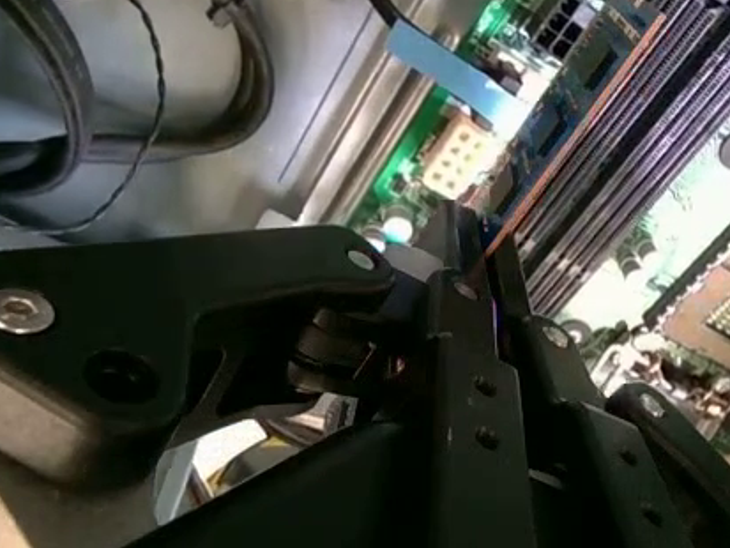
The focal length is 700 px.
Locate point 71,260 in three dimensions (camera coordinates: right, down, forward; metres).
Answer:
(-0.033, -0.002, 0.082)

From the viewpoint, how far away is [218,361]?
95 mm

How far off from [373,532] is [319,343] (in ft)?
0.13

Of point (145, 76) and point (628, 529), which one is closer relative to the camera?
point (628, 529)

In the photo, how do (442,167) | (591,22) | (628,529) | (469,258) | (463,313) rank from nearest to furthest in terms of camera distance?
1. (628,529)
2. (463,313)
3. (469,258)
4. (591,22)
5. (442,167)

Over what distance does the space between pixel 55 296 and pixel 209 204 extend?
143 millimetres

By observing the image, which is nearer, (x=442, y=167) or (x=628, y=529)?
(x=628, y=529)

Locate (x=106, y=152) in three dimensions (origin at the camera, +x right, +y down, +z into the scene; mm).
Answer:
(-68, -32, 192)

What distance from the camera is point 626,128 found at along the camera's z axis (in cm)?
17.4

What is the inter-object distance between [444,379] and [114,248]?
4.3 centimetres

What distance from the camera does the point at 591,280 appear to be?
20.6cm

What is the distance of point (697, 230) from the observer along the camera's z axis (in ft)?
0.64

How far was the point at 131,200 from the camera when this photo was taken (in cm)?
21.7

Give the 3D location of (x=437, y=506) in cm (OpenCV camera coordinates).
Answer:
(0.7, 2.3, 6.7)

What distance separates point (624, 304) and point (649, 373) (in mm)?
27

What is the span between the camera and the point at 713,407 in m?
0.23

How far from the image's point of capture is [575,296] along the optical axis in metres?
0.21

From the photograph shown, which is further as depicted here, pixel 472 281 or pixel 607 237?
pixel 607 237

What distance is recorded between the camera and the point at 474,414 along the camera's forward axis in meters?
0.08

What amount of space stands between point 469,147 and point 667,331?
0.09m

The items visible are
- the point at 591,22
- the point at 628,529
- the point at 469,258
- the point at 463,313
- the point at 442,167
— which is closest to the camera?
the point at 628,529

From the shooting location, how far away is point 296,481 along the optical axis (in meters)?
0.07

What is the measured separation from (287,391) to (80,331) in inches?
1.57
